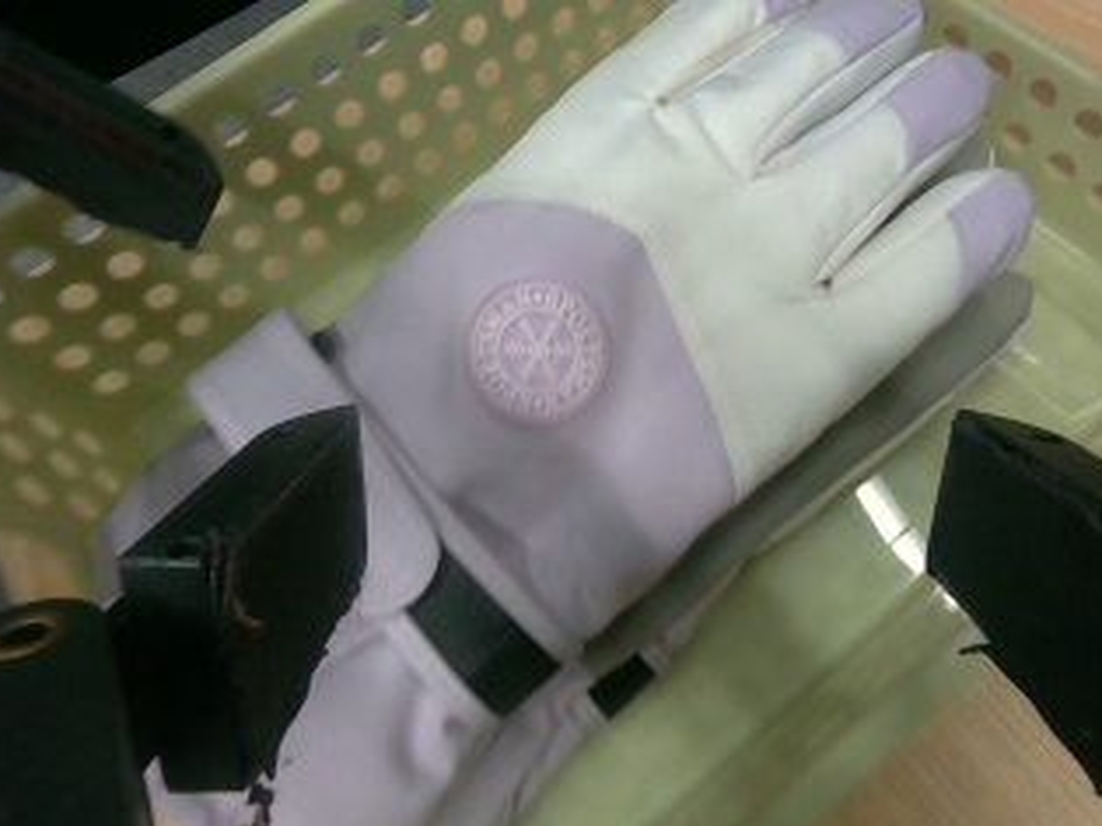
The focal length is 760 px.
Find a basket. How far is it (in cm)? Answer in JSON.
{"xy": [19, 351], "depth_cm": 20.3}
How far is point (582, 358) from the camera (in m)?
0.156
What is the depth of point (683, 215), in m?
0.163
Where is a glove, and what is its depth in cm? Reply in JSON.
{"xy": [659, 299], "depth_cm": 16.1}
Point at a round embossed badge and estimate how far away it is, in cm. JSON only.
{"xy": [540, 358], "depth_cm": 15.5}
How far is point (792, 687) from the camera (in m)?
0.191
